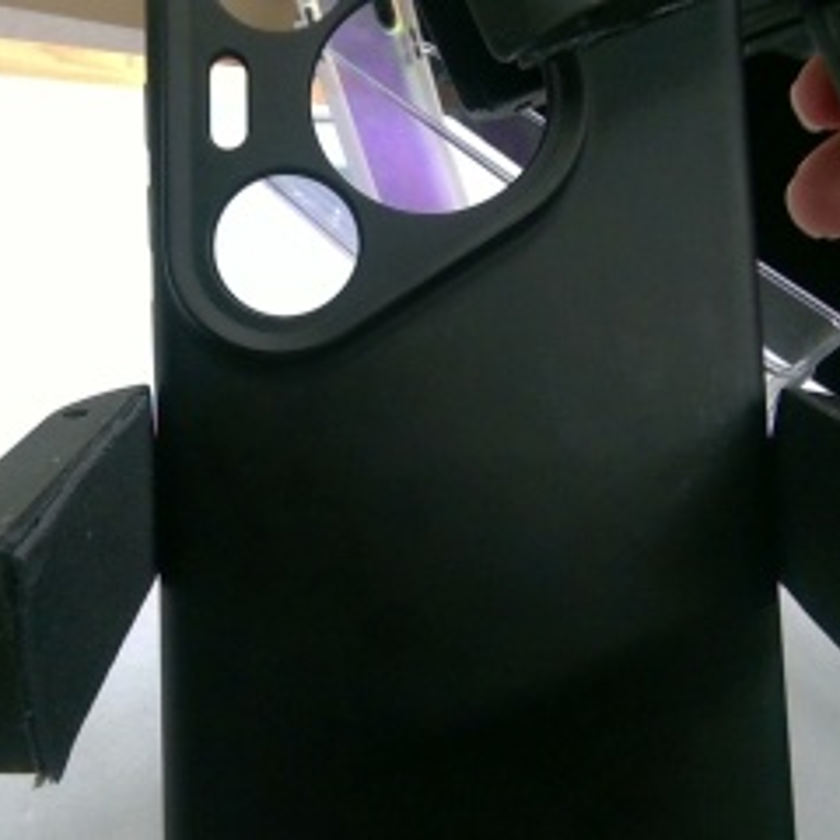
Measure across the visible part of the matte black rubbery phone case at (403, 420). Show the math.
Physical size ≈ 7.4 cm
Edge pixels: (159, 426), (761, 412)
Apparent size = √((761 − 159)² + (426 − 412)²) = 602 px
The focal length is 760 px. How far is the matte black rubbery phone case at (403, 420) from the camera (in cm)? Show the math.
Distance from the camera = focal length × physical size / apparent size = 760 × 7.4 / 602 = 9.3 cm
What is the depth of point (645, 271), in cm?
9.4
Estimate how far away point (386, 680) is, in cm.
8.8
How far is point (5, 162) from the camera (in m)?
0.302
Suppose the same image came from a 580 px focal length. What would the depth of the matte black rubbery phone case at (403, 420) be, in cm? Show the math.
Distance from the camera = focal length × physical size / apparent size = 580 × 7.4 / 602 = 7.1 cm
